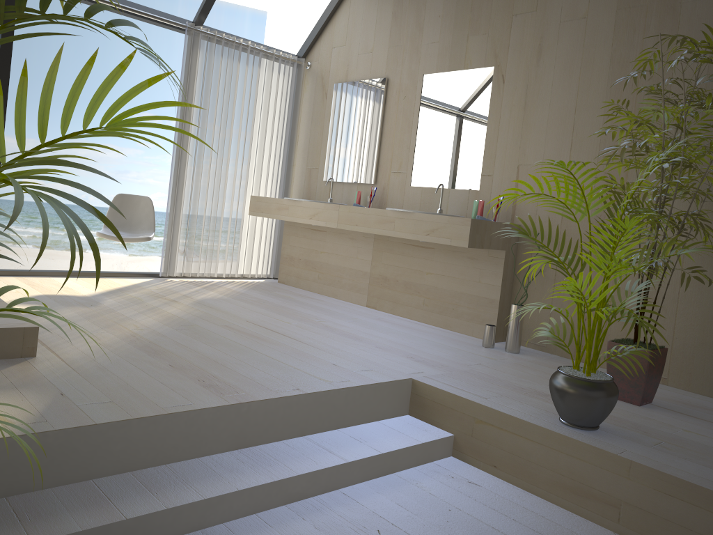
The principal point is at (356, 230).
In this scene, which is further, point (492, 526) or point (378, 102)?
point (378, 102)

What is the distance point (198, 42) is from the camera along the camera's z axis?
5048 millimetres

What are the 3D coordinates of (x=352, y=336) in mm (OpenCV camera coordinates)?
(-23, 628, 3641)

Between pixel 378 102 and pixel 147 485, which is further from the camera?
pixel 378 102

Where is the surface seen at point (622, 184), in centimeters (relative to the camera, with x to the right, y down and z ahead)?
(126, -22, 291)

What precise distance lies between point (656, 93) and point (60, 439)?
2912mm

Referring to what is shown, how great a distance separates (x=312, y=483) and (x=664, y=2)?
10.3 feet

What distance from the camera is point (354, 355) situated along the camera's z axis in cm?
317

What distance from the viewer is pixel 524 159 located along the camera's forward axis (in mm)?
4045

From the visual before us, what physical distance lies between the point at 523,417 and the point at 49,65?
14098 mm

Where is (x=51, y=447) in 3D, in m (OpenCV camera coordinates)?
(-0.89, 0.63, 1.79)

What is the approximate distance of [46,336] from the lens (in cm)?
284

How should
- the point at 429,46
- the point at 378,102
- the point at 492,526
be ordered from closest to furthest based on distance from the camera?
the point at 492,526 → the point at 429,46 → the point at 378,102

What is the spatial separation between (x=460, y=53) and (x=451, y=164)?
810 mm

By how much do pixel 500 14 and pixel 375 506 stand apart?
3377 mm

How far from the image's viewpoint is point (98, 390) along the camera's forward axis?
7.18ft

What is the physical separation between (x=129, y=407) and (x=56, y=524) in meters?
0.47

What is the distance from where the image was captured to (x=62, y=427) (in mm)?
1825

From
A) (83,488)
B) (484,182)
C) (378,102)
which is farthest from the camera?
(378,102)

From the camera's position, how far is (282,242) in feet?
18.8

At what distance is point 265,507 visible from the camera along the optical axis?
2001mm

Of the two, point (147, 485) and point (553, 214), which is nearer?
point (147, 485)

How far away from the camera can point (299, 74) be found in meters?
5.76
